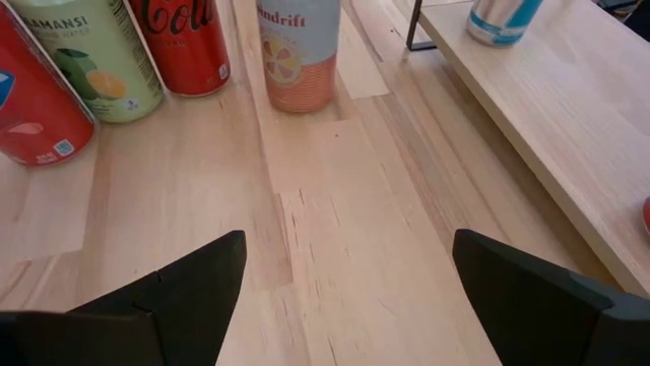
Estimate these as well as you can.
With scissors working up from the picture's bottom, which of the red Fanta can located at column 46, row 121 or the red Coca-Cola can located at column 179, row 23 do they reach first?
the red Fanta can

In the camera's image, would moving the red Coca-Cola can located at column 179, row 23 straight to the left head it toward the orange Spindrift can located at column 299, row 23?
no

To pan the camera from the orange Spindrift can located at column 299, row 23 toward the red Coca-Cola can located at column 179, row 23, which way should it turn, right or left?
left

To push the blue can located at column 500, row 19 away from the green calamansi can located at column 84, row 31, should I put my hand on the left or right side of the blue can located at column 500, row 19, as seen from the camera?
left

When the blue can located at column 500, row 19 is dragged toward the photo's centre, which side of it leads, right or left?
left

